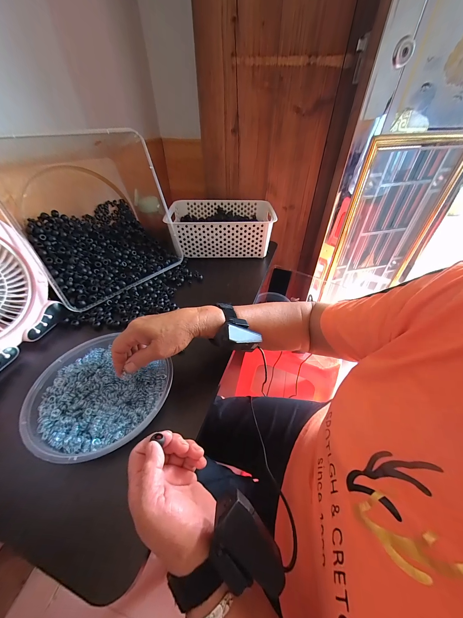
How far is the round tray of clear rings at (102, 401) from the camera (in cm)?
32.2
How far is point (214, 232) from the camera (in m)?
0.633
